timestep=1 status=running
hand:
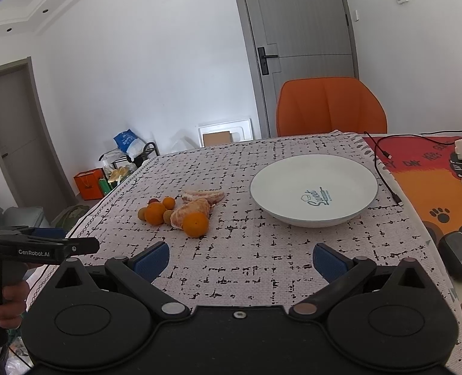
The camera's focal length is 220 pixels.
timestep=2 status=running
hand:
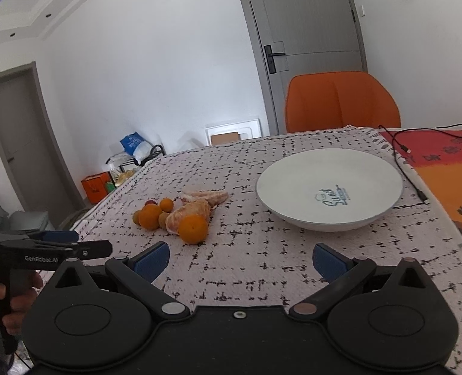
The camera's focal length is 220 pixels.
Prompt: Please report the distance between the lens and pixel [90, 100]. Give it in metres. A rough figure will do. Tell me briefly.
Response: Approximately 1.9 m.

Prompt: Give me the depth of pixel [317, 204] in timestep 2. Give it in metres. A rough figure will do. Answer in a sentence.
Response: It's about 0.3 m away.

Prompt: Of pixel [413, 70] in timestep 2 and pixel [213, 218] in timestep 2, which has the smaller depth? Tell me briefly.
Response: pixel [213, 218] in timestep 2

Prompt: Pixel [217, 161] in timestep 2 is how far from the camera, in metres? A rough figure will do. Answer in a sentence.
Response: That's 0.5 m.

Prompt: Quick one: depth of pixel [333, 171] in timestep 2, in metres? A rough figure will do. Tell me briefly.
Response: Close to 0.3 m.

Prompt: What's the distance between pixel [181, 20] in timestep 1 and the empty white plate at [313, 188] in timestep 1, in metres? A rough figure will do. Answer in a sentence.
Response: They're about 1.8 m apart.

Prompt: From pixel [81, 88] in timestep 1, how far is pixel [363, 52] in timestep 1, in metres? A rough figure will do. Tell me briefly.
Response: Straight line: 2.6 m.

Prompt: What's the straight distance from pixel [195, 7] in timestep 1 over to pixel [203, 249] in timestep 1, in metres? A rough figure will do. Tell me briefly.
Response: ~1.9 m

